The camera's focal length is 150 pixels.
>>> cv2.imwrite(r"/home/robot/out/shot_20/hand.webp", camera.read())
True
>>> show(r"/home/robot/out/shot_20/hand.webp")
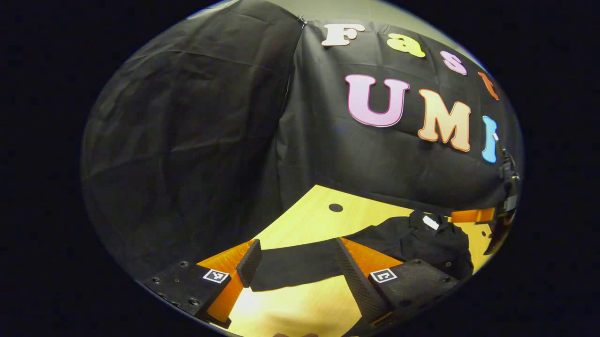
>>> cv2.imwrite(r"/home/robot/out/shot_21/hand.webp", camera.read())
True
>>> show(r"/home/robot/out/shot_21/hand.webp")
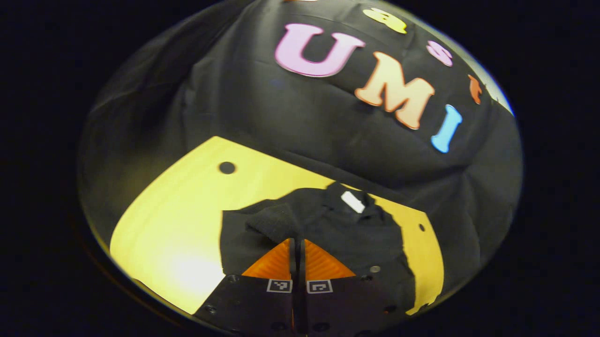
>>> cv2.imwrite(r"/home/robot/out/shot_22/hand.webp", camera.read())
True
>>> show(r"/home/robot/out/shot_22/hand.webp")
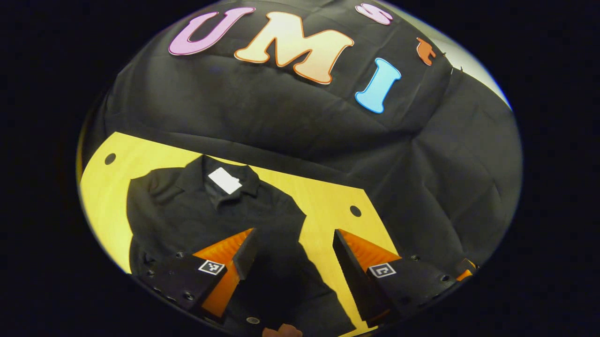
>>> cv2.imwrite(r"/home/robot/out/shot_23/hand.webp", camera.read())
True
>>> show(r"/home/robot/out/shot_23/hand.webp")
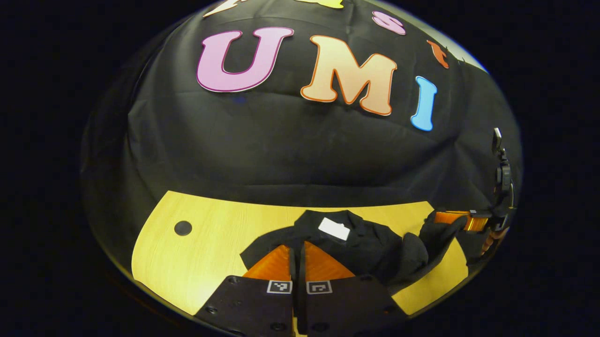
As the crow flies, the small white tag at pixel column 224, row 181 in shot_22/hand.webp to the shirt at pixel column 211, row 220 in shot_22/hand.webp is 0.132 m.
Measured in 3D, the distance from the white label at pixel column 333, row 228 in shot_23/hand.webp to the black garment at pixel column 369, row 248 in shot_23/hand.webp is 0.122 m.
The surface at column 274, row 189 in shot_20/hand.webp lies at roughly 0.893 m from the camera.
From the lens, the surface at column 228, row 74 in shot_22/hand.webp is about 0.356 m away.
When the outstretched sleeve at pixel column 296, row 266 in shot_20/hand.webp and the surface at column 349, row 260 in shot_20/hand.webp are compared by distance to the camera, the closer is the surface at column 349, row 260 in shot_20/hand.webp.
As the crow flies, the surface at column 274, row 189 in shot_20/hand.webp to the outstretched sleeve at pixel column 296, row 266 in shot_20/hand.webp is 0.654 m.
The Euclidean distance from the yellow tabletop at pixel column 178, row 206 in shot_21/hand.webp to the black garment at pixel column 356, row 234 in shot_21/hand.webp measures 0.437 m.
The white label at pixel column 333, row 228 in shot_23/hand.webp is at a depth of 0.370 m.
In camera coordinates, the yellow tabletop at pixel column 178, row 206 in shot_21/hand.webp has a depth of 0.236 m.
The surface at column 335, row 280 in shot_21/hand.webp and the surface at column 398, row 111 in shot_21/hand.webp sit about 0.682 m from each other.
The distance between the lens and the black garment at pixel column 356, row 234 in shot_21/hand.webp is 0.333 m.
